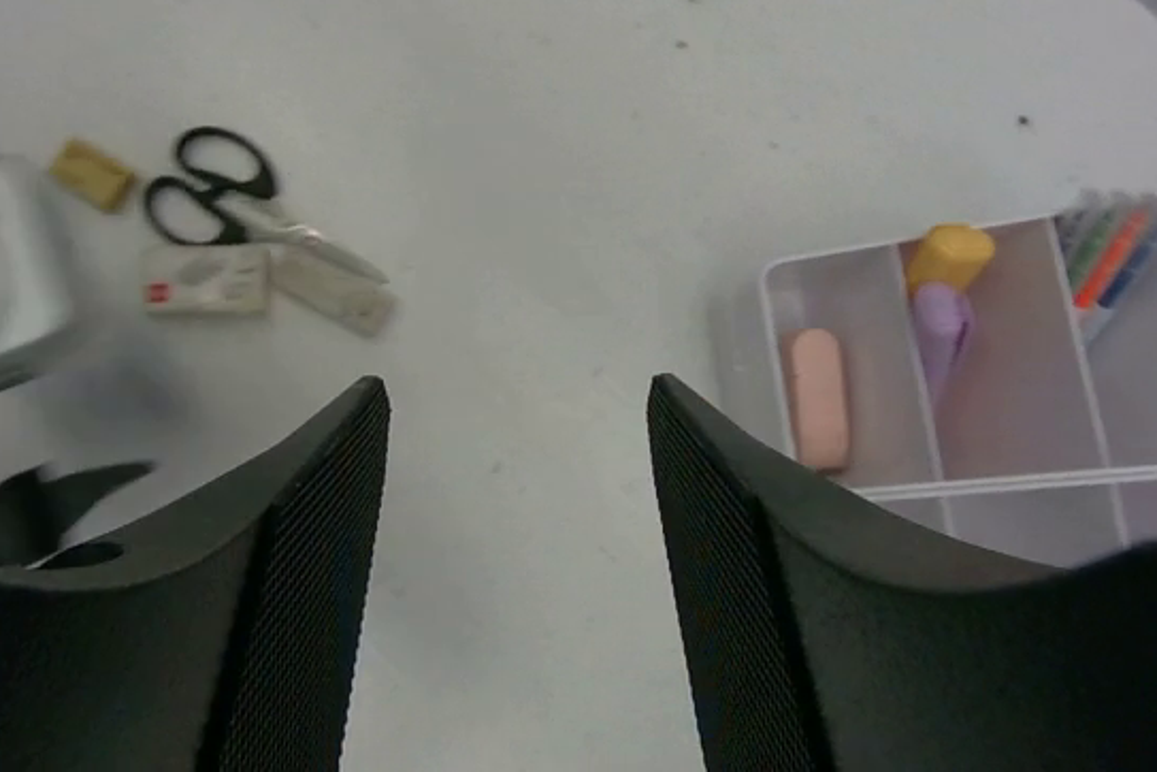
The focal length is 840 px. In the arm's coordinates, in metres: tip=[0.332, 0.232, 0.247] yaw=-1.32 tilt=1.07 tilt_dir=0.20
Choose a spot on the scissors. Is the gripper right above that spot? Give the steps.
Scissors: at (233, 207)
Where the gripper would land: (473, 413)
Gap right in the image ≈ -0.113 m
Gap up in the image ≈ 0.094 m
Image right, in the arm's axes = (cos(yaw), sin(yaw)) = (cos(-1.32), sin(-1.32)) = (0.248, -0.969)
Image up, in the arm's axes = (-sin(yaw), cos(yaw)) = (0.969, 0.248)
Move = gap right × image right + gap up × image up = -0.113 × (0.248, -0.969) + 0.094 × (0.969, 0.248) = (0.063, 0.133) m
Goal = tip + move = (0.332, 0.232) + (0.063, 0.133) = (0.395, 0.365) m
Distance to move = √(0.063² + 0.133²) = 0.147 m
Lined up (within 0.02 m)? 0.147 ≥ 0.02, so no
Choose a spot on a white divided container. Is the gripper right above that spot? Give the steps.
White divided container: at (763, 338)
Where the gripper would land: (473, 413)
Gap right in the image ≈ 0.115 m
Gap up in the image ≈ 0.029 m
Image right, in the arm's axes = (cos(yaw), sin(yaw)) = (cos(-1.32), sin(-1.32)) = (0.248, -0.969)
Image up, in the arm's axes = (-sin(yaw), cos(yaw)) = (0.969, 0.248)
Move = gap right × image right + gap up × image up = 0.115 × (0.248, -0.969) + 0.029 × (0.969, 0.248) = (0.057, -0.104) m
Goal = tip + move = (0.332, 0.232) + (0.057, -0.104) = (0.389, 0.128) m
Distance to move = √(0.057² + (-0.104)²) = 0.119 m
Lined up (within 0.02 m)? 0.119 ≥ 0.02, so no
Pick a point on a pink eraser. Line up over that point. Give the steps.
Pink eraser: at (817, 393)
Where the gripper would land: (473, 413)
Gap right in the image ≈ 0.147 m
Gap up in the image ≈ 0.009 m
Image right, in the arm's axes = (cos(yaw), sin(yaw)) = (cos(-1.32), sin(-1.32)) = (0.248, -0.969)
Image up, in the arm's axes = (-sin(yaw), cos(yaw)) = (0.969, 0.248)
Move = gap right × image right + gap up × image up = 0.147 × (0.248, -0.969) + 0.009 × (0.969, 0.248) = (0.045, -0.140) m
Goal = tip + move = (0.332, 0.232) + (0.045, -0.140) = (0.377, 0.092) m
Distance to move = √(0.045² + (-0.140)²) = 0.147 m
Lined up before moving (within 0.02 m)? 0.147 ≥ 0.02, so no
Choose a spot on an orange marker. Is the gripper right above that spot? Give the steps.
Orange marker: at (951, 256)
Where the gripper would land: (473, 413)
Gap right in the image ≈ 0.170 m
Gap up in the image ≈ 0.054 m
Image right, in the arm's axes = (cos(yaw), sin(yaw)) = (cos(-1.32), sin(-1.32)) = (0.248, -0.969)
Image up, in the arm's axes = (-sin(yaw), cos(yaw)) = (0.969, 0.248)
Move = gap right × image right + gap up × image up = 0.170 × (0.248, -0.969) + 0.054 × (0.969, 0.248) = (0.094, -0.151) m
Goal = tip + move = (0.332, 0.232) + (0.094, -0.151) = (0.426, 0.081) m
Distance to move = √(0.094² + (-0.151)²) = 0.178 m
Lined up (within 0.02 m)? 0.178 ≥ 0.02, so no
